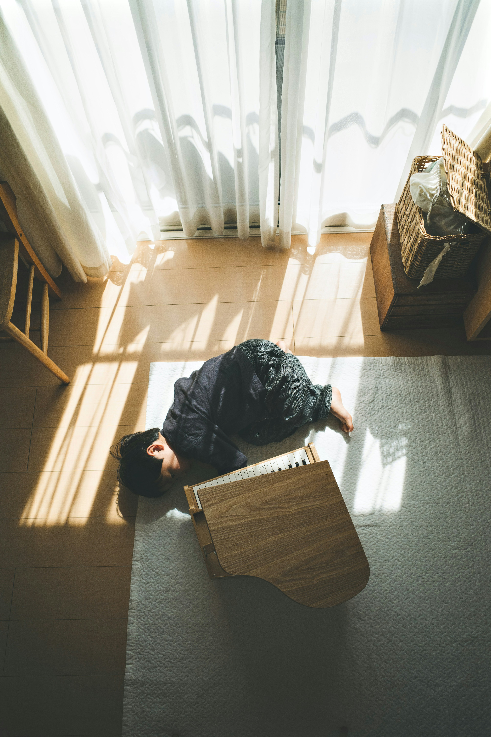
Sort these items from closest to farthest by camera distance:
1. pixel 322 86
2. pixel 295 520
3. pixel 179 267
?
pixel 295 520 < pixel 322 86 < pixel 179 267

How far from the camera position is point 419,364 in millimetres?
1728

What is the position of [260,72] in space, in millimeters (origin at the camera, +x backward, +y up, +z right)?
(-1366, 963, 49)

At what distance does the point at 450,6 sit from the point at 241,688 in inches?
86.3

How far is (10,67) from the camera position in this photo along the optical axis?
129 centimetres

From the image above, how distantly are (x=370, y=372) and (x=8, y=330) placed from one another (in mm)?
1354

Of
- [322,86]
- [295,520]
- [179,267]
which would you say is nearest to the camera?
[295,520]

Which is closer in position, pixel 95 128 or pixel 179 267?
pixel 95 128

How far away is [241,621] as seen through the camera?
1399 mm

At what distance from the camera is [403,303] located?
166cm

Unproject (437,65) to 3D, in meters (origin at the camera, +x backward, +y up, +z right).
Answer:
(-1.38, 1.00, 0.63)

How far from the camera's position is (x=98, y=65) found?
1.41 m

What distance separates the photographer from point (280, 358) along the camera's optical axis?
158cm

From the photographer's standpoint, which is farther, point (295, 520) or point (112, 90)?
point (112, 90)

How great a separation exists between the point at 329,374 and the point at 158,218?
109cm

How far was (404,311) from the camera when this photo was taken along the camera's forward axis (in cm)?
170

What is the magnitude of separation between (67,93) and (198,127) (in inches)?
18.2

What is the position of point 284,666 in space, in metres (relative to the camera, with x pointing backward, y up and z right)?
(-1.34, -0.96, 0.13)

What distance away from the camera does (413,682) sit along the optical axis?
4.31 feet

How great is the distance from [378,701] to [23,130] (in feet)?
7.16

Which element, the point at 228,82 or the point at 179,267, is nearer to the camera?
the point at 228,82

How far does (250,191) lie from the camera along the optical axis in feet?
6.21

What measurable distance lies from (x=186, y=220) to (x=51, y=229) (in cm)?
58
